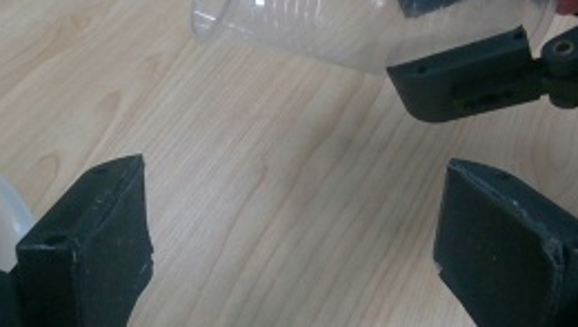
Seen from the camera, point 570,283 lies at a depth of 7 cm.
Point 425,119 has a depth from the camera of 16 cm.
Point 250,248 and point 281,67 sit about 12 cm from each other.
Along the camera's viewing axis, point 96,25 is 29 cm out.
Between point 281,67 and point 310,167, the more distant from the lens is point 281,67.
